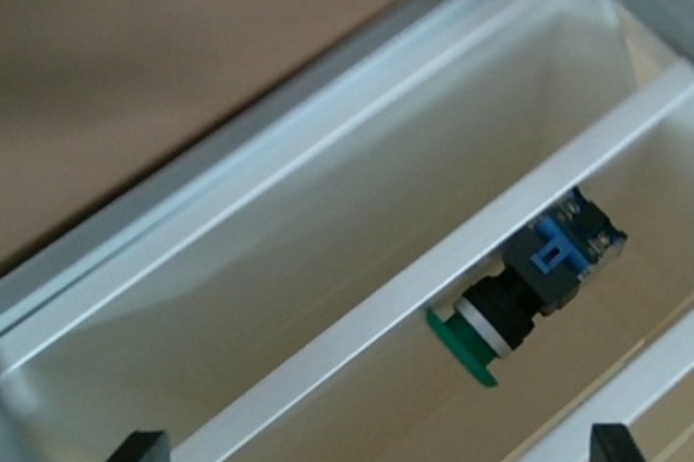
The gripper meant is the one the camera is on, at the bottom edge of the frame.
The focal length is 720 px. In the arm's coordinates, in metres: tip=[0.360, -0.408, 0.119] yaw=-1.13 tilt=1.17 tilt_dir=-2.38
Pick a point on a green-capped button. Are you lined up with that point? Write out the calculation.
Green-capped button: pixel (525, 286)
Going straight down, the gripper lands at: (124, 68)
Error right in the picture ≈ 0.072 m
Error up in the picture ≈ -0.084 m
Picture right, in the arm's axes = (cos(yaw), sin(yaw)) = (cos(-1.13), sin(-1.13)) = (0.427, -0.904)
Picture up, in the arm's axes = (-sin(yaw), cos(yaw)) = (0.904, 0.427)
Move = error right × picture right + error up × picture up = 0.072 × (0.427, -0.904) + (-0.084) × (0.904, 0.427) = (-0.045, -0.101) m
New position = tip + move = (0.360, -0.408) + (-0.045, -0.101) = (0.315, -0.509) m
Length of the move = √((-0.045)² + (-0.101)²) = 0.111 m
Lined up (within 0.02 m)? 0.111 ≥ 0.02, so no
